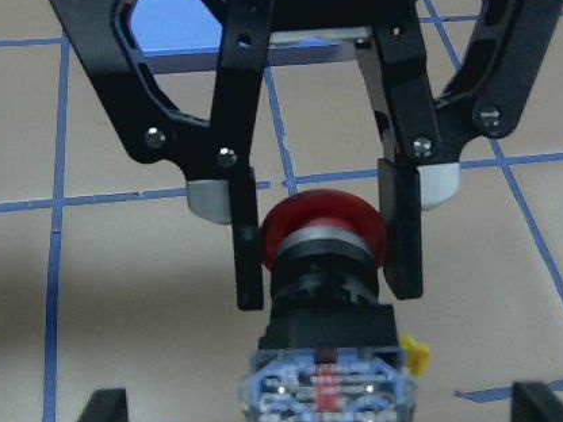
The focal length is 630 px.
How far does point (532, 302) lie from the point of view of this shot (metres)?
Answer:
0.60
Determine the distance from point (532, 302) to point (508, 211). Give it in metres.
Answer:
0.10
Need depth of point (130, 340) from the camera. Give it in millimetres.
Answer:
555
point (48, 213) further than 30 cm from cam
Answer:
Yes
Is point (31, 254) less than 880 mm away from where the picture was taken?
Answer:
Yes
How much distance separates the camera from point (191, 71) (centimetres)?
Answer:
75
